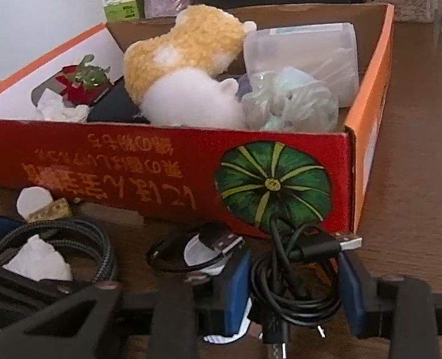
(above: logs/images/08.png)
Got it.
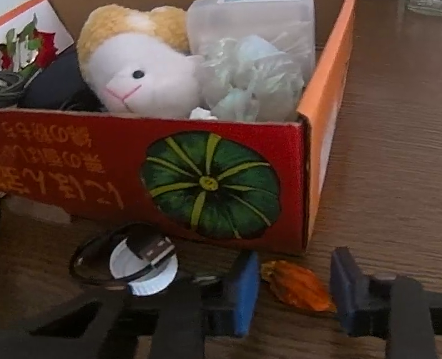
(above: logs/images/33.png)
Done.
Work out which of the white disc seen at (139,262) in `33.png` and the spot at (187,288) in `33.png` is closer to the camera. the spot at (187,288) in `33.png`
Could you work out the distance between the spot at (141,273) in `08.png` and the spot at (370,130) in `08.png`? about 15cm
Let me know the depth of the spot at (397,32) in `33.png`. about 37cm
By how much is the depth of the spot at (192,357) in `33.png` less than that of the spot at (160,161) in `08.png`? 15cm
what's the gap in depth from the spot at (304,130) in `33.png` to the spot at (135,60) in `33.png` about 10cm
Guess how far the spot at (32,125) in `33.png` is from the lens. about 18cm
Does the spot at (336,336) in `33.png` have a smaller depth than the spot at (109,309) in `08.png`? no
